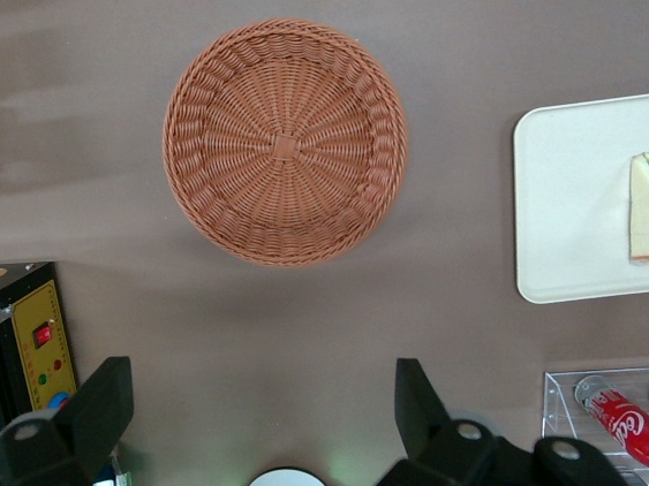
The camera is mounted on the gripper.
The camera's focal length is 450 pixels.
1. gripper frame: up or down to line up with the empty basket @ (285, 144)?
up
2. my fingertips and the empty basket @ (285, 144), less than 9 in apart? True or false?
false
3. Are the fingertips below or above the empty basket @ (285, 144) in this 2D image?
below
